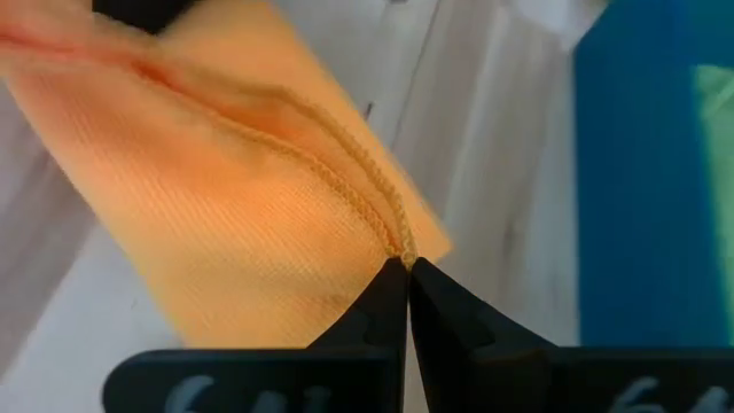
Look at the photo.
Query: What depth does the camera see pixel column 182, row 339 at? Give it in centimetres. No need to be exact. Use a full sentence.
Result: Seen from the camera, pixel column 182, row 339 lies at a depth of 13 cm.
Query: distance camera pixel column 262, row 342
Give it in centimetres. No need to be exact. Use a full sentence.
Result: Looking through the camera, pixel column 262, row 342 is about 13 cm away.
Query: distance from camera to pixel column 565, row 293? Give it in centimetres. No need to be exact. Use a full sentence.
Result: The distance between the lens and pixel column 565, row 293 is 18 cm.
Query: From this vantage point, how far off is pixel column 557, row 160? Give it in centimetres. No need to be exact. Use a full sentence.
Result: From the viewpoint of this photo, pixel column 557, row 160 is 20 cm away.
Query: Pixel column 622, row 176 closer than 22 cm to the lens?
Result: yes
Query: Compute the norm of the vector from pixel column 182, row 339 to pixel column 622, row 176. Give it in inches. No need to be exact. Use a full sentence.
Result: The 3D distance between pixel column 182, row 339 and pixel column 622, row 176 comes to 8 in.
